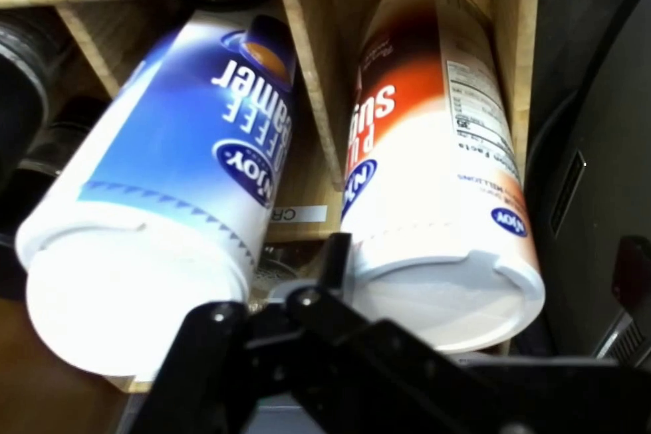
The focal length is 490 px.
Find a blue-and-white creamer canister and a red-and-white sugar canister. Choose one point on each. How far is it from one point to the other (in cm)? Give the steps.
Blue-and-white creamer canister: pixel (178, 129), depth ≈ 17.5 cm
Red-and-white sugar canister: pixel (437, 129), depth ≈ 18.4 cm
Difference across the image ≈ 9.4 cm
Depth difference = 18.4 - 17.5 = 0.9 cm
Distance = √(difference across the image² + depth difference²) = √(9.4² + 0.9²) = 9.4 cm
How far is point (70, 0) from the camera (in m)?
0.208
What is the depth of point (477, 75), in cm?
21.7
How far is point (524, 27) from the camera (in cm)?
19.4
